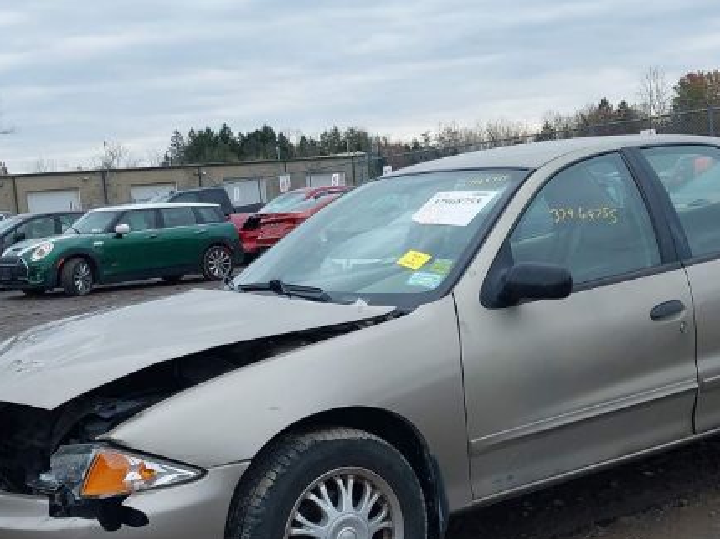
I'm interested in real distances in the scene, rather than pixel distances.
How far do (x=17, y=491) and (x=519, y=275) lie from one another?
74.5 inches

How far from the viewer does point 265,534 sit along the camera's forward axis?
3.60m

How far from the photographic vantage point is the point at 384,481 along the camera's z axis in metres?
3.88

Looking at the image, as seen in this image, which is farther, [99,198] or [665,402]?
[99,198]

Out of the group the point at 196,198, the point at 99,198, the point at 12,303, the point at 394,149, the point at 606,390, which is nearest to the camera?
the point at 606,390

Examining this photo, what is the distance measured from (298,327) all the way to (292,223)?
61.5 feet

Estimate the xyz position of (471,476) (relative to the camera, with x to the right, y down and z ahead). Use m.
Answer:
(0.40, 0.74, 4.16)

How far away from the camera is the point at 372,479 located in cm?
388

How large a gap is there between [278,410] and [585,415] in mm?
1360

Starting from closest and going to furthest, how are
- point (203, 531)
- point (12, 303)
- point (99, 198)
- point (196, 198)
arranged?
point (203, 531) → point (12, 303) → point (196, 198) → point (99, 198)

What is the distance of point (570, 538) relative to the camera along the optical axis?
188 inches

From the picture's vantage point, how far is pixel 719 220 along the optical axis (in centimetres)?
519

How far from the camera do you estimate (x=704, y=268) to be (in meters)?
4.97

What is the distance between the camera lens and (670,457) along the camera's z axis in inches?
232

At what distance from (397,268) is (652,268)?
108 cm

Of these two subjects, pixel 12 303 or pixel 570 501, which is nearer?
pixel 570 501

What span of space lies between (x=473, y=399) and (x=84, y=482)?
1.41 m

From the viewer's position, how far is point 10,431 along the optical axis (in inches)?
162

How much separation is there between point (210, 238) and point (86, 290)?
2560 mm

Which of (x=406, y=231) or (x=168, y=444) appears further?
(x=406, y=231)

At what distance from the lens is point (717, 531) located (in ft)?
15.5

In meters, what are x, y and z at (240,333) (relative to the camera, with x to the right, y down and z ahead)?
(-0.41, 0.22, 4.00)

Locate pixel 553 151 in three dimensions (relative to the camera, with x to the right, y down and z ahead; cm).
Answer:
(81, -49, 495)
